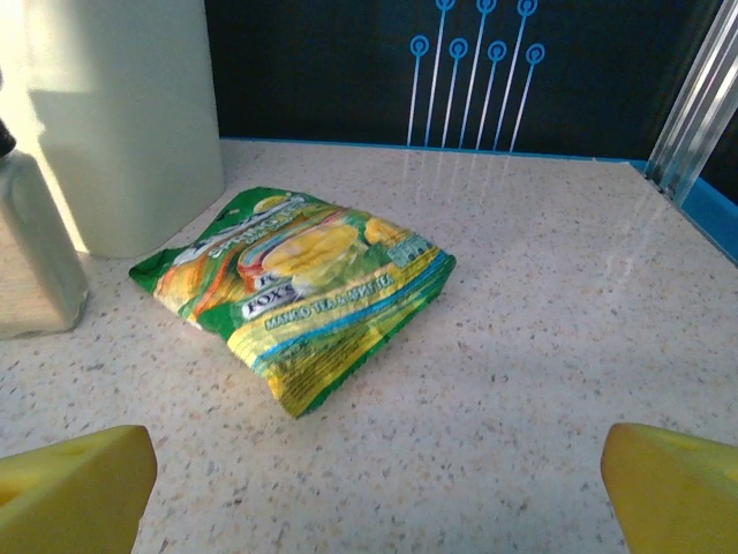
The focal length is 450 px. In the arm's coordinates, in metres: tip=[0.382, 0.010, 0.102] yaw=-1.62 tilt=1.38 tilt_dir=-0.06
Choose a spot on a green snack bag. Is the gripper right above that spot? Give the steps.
Green snack bag: pixel (300, 289)
Spot straight below the gripper: below the picture
Offset right in the picture: about -0.032 m
Offset up in the picture: about 0.113 m
Picture right, in the arm's axes = (cos(yaw), sin(yaw)) = (cos(-1.62), sin(-1.62)) = (-0.049, -0.999)
Picture up, in the arm's axes = (-sin(yaw), cos(yaw)) = (0.999, -0.049)
Move = offset right * picture right + offset up * picture up = -0.032 * (-0.049, -0.999) + 0.113 * (0.999, -0.049) = (0.114, 0.026) m
Target = tip + move = (0.382, 0.010) + (0.114, 0.026) = (0.496, 0.036) m
Length of the move = sqrt(0.114^2 + 0.026^2) = 0.117 m
Lined up (within 0.02 m)? 0.117 >= 0.02, so no
